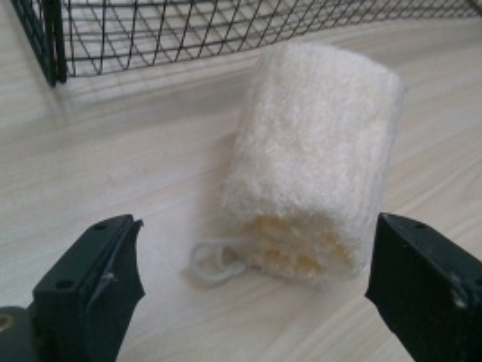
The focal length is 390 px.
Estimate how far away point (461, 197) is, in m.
0.226
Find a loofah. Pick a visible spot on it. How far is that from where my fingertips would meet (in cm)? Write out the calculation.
Where the fingertips would meet: at (251, 242), depth: about 11.4 cm
Loofah: at (313, 162), depth: about 12.6 cm
Forward = object depth - fingertip depth = 12.6 - 11.4 = 1.2 cm
Right of the fingertips: about 2.1 cm
Down from the fingertips: about -2.5 cm
Total distance = sqrt(forward^2 + right^2 + down^2) = sqrt(1.2^2 + 2.1^2 + (-2.5)^2) = 3.5 cm
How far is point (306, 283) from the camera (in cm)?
17.3
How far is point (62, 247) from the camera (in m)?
0.151
